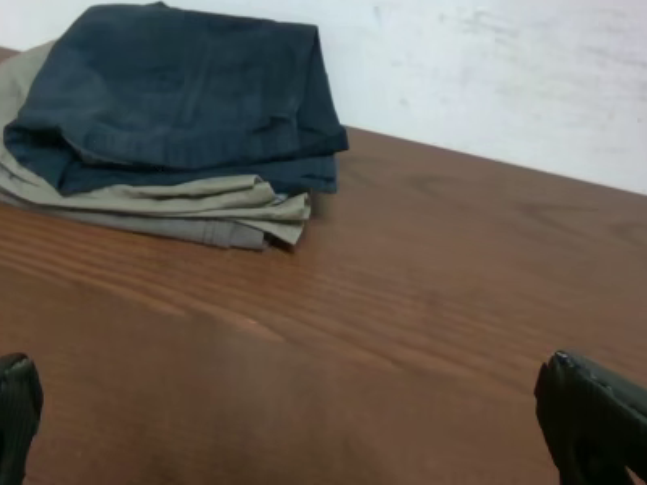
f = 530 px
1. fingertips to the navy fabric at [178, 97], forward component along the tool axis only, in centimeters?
Looking down the gripper's axis, the fingertips are behind the navy fabric at [178, 97] by 34.9 centimeters.
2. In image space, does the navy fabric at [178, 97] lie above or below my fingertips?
The navy fabric at [178, 97] appears above the fingertips in the photo.
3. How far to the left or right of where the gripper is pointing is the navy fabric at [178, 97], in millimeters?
For the fingers to line up with the navy fabric at [178, 97], the hand should shift 92 millimeters to the left.
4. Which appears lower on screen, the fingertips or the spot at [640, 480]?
In the image, the spot at [640, 480] appears lower than the fingertips.
